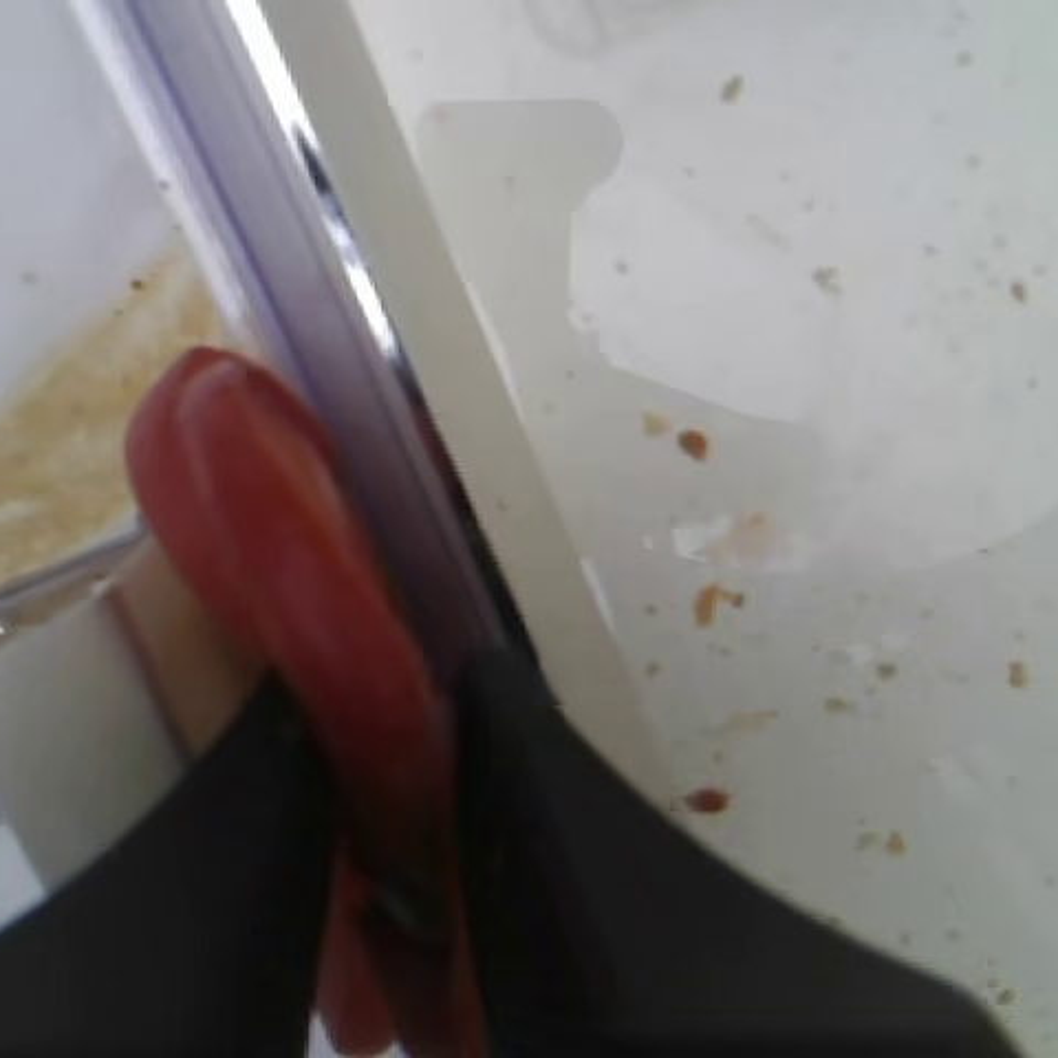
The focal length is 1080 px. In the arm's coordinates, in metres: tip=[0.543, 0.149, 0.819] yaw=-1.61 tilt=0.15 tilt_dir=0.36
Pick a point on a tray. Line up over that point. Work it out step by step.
Tray: pixel (411, 419)
Spot straight below the gripper: (399, 728)
Error right in the image ≈ 0.000 m
Error up in the image ≈ 0.028 m
Image right, in the arm's axes = (cos(yaw), sin(yaw)) = (cos(-1.61), sin(-1.61)) = (-0.039, -0.999)
Image up, in the arm's axes = (-sin(yaw), cos(yaw)) = (0.999, -0.039)
Move = error right × image right + error up × image up = 0.000 × (-0.039, -0.999) + 0.028 × (0.999, -0.039) = (0.028, -0.001) m
Target = tip + move = (0.543, 0.149) + (0.028, -0.001) = (0.571, 0.148) m
Length of the move = √(0.028² + (-0.001)²) = 0.028 m
Already lined up (within 0.02 m)? 0.028 ≥ 0.02, so no
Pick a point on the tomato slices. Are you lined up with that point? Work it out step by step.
Tomato slices: pixel (287, 642)
Spot straight below the gripper: (399, 728)
Error right in the image ≈ -0.011 m
Error up in the image ≈ 0.015 m
Image right, in the arm's axes = (cos(yaw), sin(yaw)) = (cos(-1.61), sin(-1.61)) = (-0.039, -0.999)
Image up, in the arm's axes = (-sin(yaw), cos(yaw)) = (0.999, -0.039)
Move = error right × image right + error up × image up = -0.011 × (-0.039, -0.999) + 0.015 × (0.999, -0.039) = (0.015, 0.010) m
Target = tip + move = (0.543, 0.149) + (0.015, 0.010) = (0.558, 0.159) m
Length of the move = √(0.015² + 0.010²) = 0.018 m
Lined up (within 0.02 m)? 0.018 < 0.02, so yes
